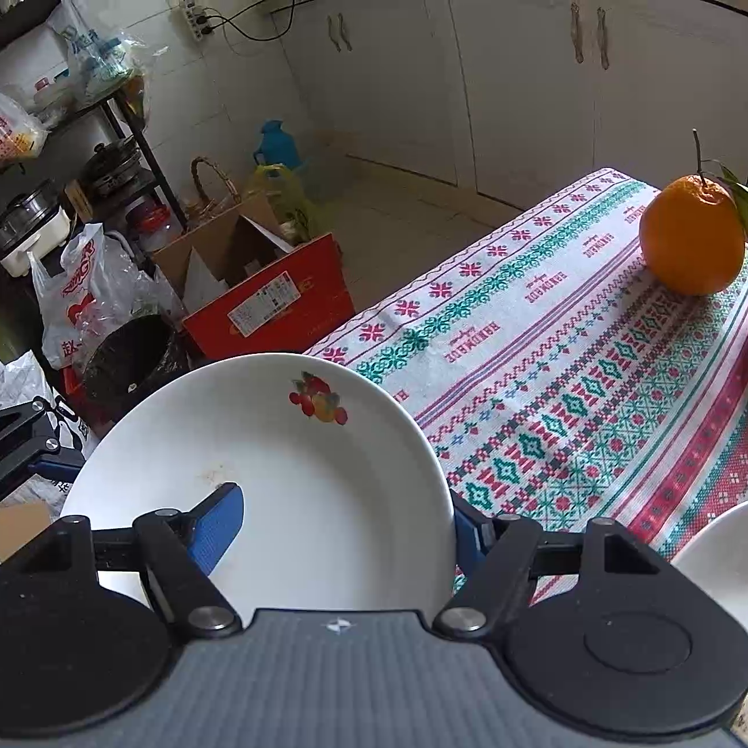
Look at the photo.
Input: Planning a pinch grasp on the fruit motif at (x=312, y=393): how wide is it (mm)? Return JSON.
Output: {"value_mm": 15}
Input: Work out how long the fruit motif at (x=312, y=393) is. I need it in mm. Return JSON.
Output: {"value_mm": 27}
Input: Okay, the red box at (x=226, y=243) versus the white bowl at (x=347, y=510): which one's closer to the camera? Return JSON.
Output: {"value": "white bowl"}
